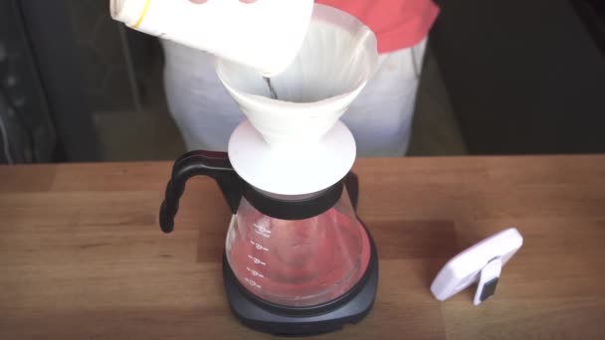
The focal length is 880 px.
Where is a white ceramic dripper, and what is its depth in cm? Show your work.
Pixel: (306, 82)
Edges: (253, 123), (372, 32)
Span in pixels = √((372 - 253)² + (123 - 32)²) = 150 px
Real span ≈ 11.1 cm
Distance = focal length × real span / span in pixels = 880 × 11.1 / 150 = 65.1 cm
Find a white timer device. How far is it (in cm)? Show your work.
Pixel: (478, 266)
Edges: (436, 297), (520, 235)
Span in pixels = √((520 - 436)² + (297 - 235)²) = 104 px
Real span ≈ 9.0 cm
Distance = focal length × real span / span in pixels = 880 × 9.0 / 104 = 76.2 cm
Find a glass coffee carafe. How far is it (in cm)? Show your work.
Pixel: (284, 239)
Edges: (172, 179), (373, 292)
Span in pixels = √((373 - 172)² + (292 - 179)²) = 231 px
Real span ≈ 19.7 cm
Distance = focal length × real span / span in pixels = 880 × 19.7 / 231 = 75.0 cm
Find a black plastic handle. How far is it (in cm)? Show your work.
Pixel: (195, 169)
Edges: (159, 209), (230, 164)
Span in pixels = √((230 - 159)² + (209 - 164)²) = 84 px
Real span ≈ 6.6 cm
Distance = focal length × real span / span in pixels = 880 × 6.6 / 84 = 69.1 cm
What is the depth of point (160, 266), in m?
0.804
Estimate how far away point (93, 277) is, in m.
0.797
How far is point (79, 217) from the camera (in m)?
0.844
